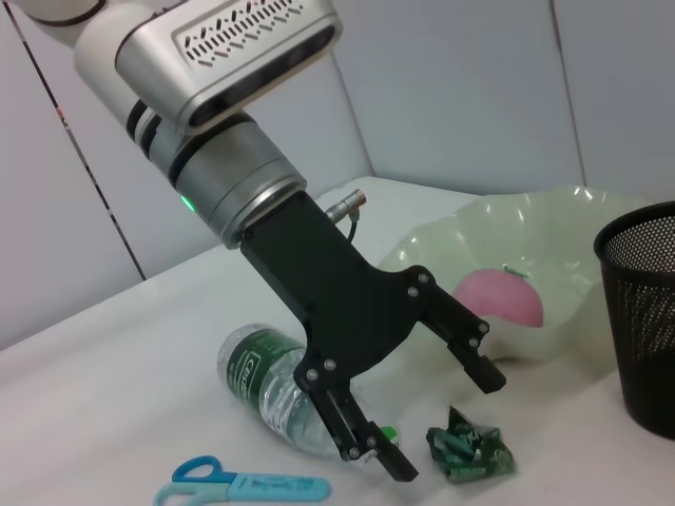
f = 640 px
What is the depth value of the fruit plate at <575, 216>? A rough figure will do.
53 centimeters
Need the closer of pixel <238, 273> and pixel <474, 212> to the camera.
pixel <474, 212>
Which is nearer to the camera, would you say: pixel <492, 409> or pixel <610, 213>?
pixel <492, 409>
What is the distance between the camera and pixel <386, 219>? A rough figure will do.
77 centimeters
